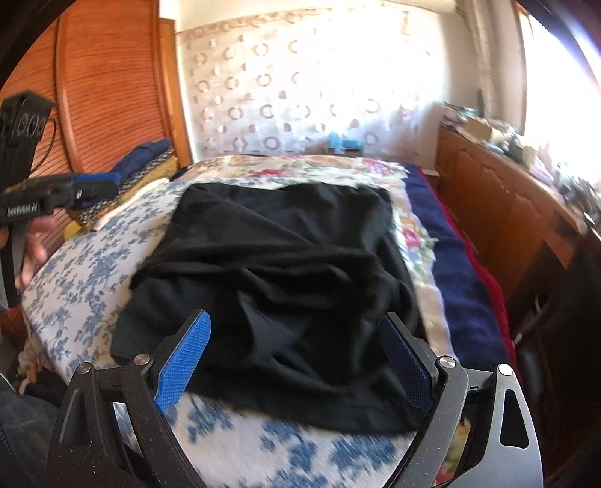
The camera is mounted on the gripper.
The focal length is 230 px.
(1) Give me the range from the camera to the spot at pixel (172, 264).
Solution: Somewhere near 0.193m.
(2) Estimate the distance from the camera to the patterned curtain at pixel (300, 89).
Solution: About 1.679m from the camera.
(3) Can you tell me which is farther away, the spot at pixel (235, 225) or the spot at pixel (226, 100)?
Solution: Farther: the spot at pixel (226, 100)
